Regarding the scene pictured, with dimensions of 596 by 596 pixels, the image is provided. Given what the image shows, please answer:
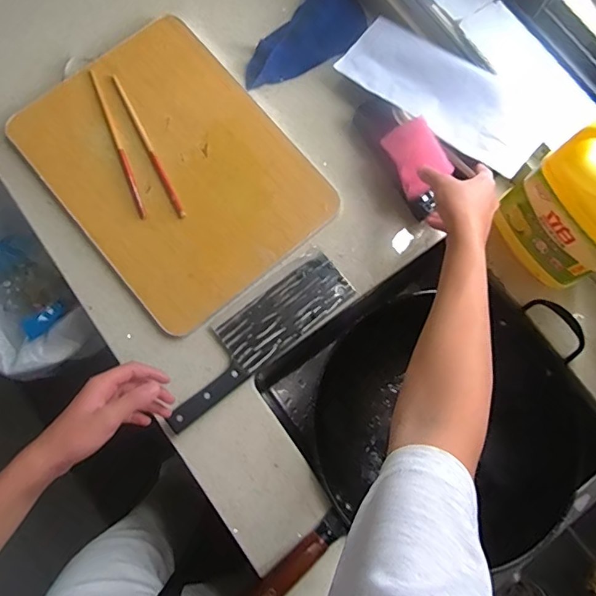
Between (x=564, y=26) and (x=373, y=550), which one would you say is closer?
(x=373, y=550)

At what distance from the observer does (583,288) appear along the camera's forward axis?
67.7cm

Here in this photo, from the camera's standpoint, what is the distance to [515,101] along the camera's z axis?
2.040 ft

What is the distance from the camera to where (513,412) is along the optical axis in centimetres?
67.4

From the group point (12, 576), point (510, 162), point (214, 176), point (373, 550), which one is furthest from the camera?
point (12, 576)

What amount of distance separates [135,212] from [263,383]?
352 mm

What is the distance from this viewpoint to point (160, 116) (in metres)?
0.678

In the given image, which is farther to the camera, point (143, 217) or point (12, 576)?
point (12, 576)

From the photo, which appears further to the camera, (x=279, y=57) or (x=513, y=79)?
(x=279, y=57)

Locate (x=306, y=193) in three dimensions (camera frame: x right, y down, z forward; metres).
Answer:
(0.011, -0.144, 0.663)

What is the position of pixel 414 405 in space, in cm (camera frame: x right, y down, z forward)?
(8.8, 8.1, 36.4)

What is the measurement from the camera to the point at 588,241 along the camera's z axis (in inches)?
20.99

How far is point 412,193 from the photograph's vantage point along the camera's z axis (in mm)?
611

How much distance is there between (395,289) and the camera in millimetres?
693

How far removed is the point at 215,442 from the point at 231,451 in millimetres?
23

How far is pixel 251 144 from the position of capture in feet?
2.226

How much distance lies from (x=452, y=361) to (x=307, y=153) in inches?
16.96

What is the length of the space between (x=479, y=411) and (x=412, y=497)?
8.5 centimetres

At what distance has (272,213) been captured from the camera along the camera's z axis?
2.164 ft

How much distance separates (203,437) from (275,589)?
0.189 m

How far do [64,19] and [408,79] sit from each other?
1.682 feet

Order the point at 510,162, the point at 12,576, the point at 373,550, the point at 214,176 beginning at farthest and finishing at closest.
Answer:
1. the point at 12,576
2. the point at 214,176
3. the point at 510,162
4. the point at 373,550

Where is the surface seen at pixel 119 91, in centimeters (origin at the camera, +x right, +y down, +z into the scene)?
(-25.2, -29.1, 67.9)
